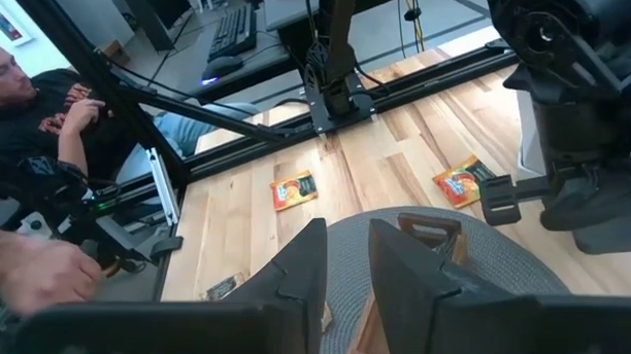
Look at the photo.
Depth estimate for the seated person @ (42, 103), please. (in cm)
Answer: 121.4 centimeters
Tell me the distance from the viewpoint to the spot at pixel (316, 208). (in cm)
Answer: 53.5 centimeters
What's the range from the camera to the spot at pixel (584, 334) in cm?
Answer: 3.6 centimeters
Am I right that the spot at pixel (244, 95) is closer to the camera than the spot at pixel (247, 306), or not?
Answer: no
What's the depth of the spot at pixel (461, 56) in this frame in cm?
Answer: 68.1 centimeters
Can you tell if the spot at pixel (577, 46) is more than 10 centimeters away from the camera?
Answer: yes
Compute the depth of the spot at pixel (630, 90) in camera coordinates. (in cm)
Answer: 20.4 centimeters
